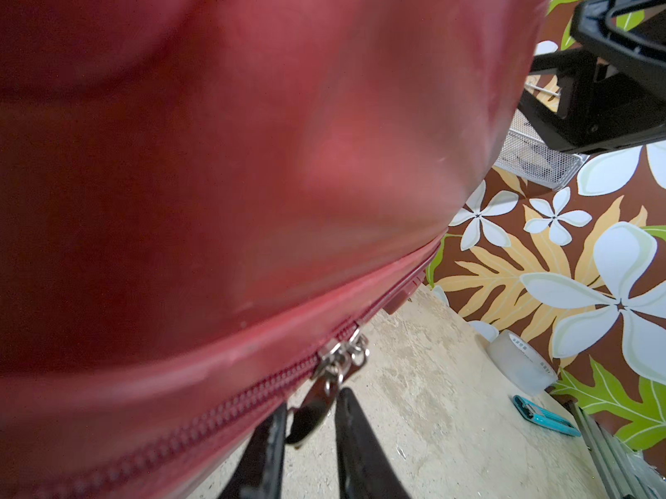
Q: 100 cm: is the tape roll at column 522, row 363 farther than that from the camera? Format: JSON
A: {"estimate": false}
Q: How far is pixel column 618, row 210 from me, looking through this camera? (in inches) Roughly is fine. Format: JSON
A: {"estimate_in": 21}
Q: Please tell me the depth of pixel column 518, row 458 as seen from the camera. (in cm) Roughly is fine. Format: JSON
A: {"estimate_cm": 34}
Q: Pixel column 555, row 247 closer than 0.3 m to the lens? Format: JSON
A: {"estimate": false}
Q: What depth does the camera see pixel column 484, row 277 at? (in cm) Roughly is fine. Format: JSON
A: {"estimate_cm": 65}
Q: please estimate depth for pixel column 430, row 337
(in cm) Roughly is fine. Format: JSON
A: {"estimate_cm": 45}
